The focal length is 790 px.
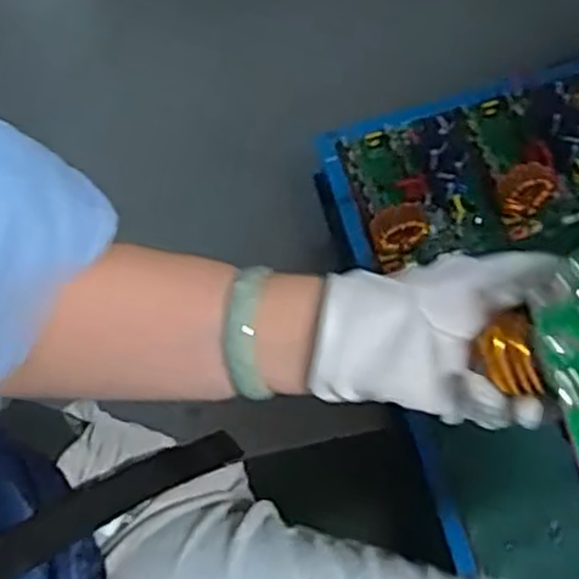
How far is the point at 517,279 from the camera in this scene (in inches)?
14.11

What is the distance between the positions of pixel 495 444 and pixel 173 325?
51.6 centimetres

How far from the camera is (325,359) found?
0.388m

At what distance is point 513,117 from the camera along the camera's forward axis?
958 millimetres

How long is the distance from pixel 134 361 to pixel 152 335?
0.057 ft

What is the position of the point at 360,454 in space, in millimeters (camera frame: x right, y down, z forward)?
(101, 229, 1089)

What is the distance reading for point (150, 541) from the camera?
44.2 cm

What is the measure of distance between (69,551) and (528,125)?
0.745 meters

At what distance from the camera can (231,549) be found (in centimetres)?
42.2

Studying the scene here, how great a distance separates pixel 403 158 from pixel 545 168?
0.175 meters

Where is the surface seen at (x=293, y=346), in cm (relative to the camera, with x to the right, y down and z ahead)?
(0.3, 2.9, 40.4)

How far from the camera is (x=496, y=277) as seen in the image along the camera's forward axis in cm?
36.3

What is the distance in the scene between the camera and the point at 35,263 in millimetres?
326

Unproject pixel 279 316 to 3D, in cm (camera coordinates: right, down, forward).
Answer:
(-0.4, 1.4, 40.9)

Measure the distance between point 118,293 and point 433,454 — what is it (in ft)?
1.658

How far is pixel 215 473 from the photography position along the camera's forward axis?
1.715 feet

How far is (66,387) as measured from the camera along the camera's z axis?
42.7 centimetres
